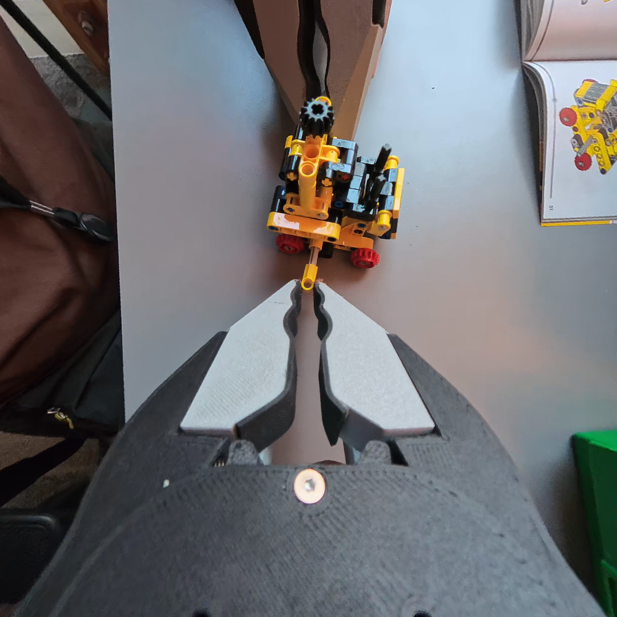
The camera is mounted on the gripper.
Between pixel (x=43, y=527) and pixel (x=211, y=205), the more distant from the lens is pixel (x=43, y=527).
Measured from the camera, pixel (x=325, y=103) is 4 inches away.
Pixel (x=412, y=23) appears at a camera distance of 7 inches.
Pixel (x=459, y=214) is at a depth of 7 inches.
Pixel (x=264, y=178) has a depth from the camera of 7 inches.
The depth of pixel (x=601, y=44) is 7 inches.
